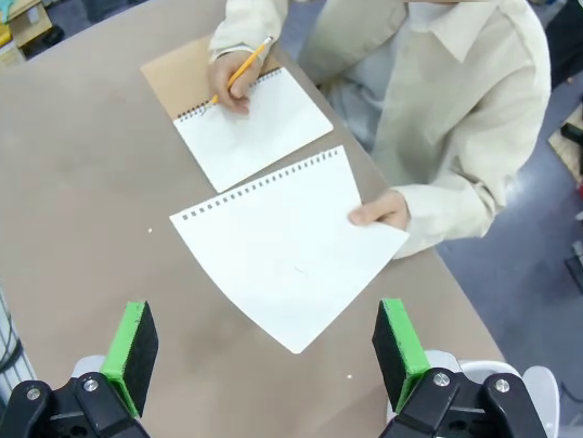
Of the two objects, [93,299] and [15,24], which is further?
[15,24]

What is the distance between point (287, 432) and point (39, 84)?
2.289ft

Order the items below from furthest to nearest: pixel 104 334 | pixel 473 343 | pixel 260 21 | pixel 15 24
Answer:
pixel 15 24 → pixel 260 21 → pixel 473 343 → pixel 104 334

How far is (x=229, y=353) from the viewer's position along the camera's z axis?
19.15 inches

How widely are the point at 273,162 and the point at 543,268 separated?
1570mm

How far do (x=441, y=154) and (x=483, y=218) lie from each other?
131 mm

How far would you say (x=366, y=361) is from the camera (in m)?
0.500

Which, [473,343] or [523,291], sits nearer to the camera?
[473,343]

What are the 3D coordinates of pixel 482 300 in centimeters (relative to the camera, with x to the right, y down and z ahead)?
(79.1, 34.1, 148.1)

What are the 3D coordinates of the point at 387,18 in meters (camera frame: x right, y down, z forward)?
(0.149, -0.314, 0.553)

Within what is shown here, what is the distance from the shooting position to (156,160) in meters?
0.560

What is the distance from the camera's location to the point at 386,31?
0.572m

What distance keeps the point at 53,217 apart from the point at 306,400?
444 mm

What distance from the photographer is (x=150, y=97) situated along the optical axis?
59.4 centimetres

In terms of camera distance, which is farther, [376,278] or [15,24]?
[15,24]

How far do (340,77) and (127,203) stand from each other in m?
0.485

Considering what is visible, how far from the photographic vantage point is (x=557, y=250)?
159.3 centimetres

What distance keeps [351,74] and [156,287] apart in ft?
1.717

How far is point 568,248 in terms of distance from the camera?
1.603 m

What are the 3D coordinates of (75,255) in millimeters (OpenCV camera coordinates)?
(-308, 52, 502)

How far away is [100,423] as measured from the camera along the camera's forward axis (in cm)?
7.8

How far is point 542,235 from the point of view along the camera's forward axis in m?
1.610

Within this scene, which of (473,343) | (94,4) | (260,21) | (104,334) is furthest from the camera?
(94,4)
